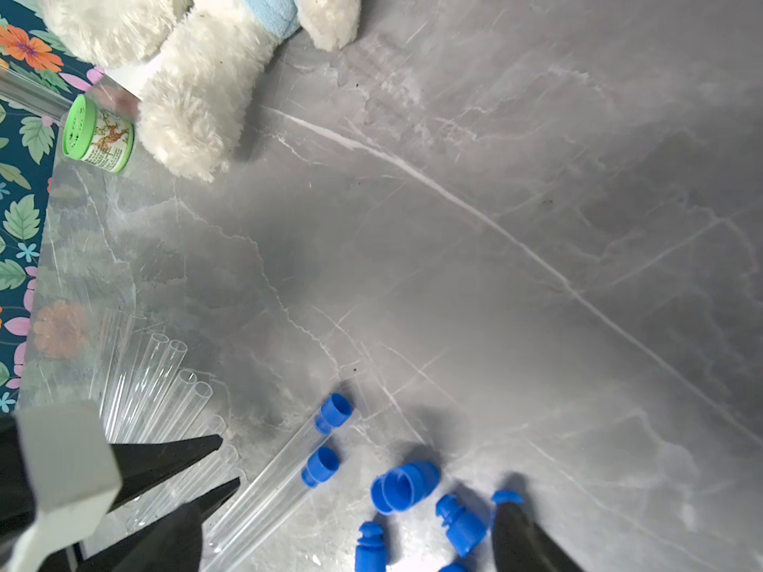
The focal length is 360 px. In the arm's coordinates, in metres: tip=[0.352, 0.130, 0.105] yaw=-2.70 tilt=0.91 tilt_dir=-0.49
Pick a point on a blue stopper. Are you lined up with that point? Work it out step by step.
Blue stopper: pixel (466, 530)
Where the gripper would land, going straight down: (463, 473)
Error right in the image ≈ 0.004 m
Error up in the image ≈ -0.019 m
Image right, in the arm's axes = (cos(yaw), sin(yaw)) = (cos(-2.70), sin(-2.70)) = (-0.904, -0.427)
Image up, in the arm's axes = (-sin(yaw), cos(yaw)) = (0.427, -0.904)
Move = error right × image right + error up × image up = 0.004 × (-0.904, -0.427) + (-0.019) × (0.427, -0.904) = (-0.012, 0.015) m
Target = tip + move = (0.352, 0.130) + (-0.012, 0.015) = (0.340, 0.145) m
Distance to move = √((-0.012)² + 0.015²) = 0.019 m
Lined up (within 0.02 m)? 0.019 < 0.02, so yes
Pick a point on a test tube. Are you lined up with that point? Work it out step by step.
Test tube: pixel (278, 474)
Where the gripper would land, going straight down: (463, 473)
Error right in the image ≈ -0.118 m
Error up in the image ≈ -0.013 m
Image right, in the arm's axes = (cos(yaw), sin(yaw)) = (cos(-2.70), sin(-2.70)) = (-0.904, -0.427)
Image up, in the arm's axes = (-sin(yaw), cos(yaw)) = (0.427, -0.904)
Move = error right × image right + error up × image up = -0.118 × (-0.904, -0.427) + (-0.013) × (0.427, -0.904) = (0.101, 0.062) m
Target = tip + move = (0.352, 0.130) + (0.101, 0.062) = (0.453, 0.192) m
Distance to move = √(0.101² + 0.062²) = 0.119 m
Lined up (within 0.02 m)? 0.119 ≥ 0.02, so no
